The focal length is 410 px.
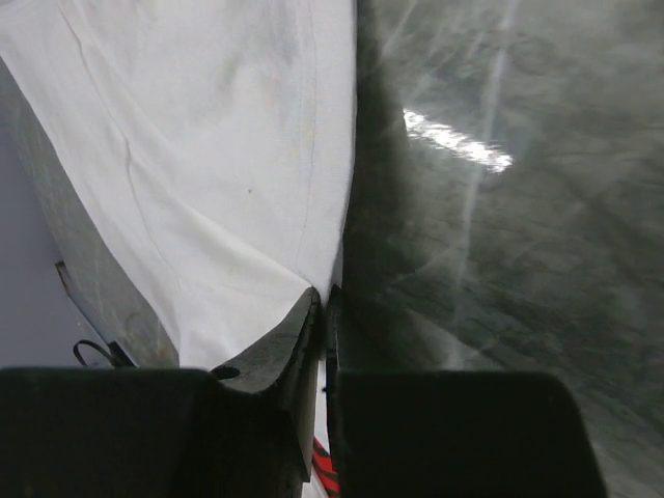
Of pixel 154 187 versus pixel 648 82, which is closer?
pixel 648 82

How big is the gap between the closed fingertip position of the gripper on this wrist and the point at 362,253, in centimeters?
2.1

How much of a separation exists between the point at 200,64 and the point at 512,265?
0.133 m

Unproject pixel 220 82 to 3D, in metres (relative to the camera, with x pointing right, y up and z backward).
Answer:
(-0.044, 0.061, -0.151)

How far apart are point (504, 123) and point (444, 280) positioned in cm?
5.3

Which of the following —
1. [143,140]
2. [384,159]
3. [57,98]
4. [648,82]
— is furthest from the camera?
[57,98]

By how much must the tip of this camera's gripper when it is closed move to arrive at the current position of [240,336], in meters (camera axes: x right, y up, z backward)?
(-0.049, -0.030, -0.072)

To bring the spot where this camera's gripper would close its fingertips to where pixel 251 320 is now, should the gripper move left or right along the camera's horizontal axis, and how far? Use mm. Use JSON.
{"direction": "left", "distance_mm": 39}

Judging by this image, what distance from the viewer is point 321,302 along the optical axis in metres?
0.134

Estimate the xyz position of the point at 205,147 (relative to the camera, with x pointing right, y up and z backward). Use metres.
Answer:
(-0.058, 0.043, -0.175)

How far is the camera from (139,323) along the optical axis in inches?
18.03

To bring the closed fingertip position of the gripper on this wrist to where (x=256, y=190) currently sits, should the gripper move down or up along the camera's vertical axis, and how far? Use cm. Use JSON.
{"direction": "up", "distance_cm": 4.0}

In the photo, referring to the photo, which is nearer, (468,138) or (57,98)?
(468,138)

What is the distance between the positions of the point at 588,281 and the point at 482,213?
0.031 metres

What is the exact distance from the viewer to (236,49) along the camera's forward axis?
0.139m

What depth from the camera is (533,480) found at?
0.094ft

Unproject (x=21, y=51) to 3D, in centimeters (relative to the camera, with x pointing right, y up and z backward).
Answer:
(-23.0, 14.1, -29.1)

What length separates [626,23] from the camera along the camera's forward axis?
76 millimetres

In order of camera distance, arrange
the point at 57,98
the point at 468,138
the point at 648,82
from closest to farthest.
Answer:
the point at 648,82
the point at 468,138
the point at 57,98

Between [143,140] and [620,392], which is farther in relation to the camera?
[143,140]

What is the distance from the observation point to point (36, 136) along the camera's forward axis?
0.421m

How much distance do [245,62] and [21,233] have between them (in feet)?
2.237

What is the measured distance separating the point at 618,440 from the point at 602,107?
91 millimetres

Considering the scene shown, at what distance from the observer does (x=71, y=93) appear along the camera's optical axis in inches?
10.40

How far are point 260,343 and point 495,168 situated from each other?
0.073 metres

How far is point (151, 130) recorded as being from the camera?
0.674ft

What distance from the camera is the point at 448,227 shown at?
12.2cm
